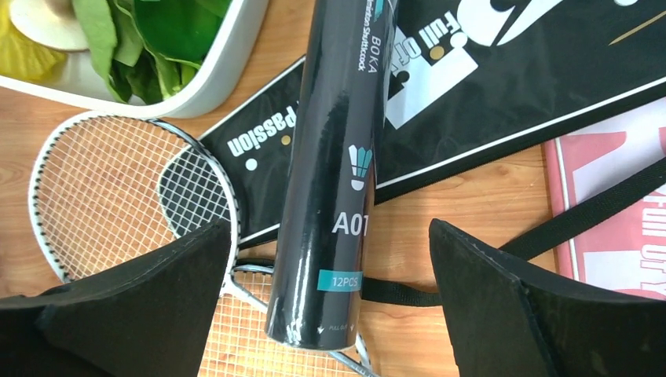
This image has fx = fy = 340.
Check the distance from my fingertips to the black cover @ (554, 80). 23.0 cm
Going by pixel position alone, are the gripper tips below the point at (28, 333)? no
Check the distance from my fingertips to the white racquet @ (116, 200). 28.9 cm
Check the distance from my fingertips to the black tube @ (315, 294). 8.4 cm
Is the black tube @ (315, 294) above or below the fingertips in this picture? below
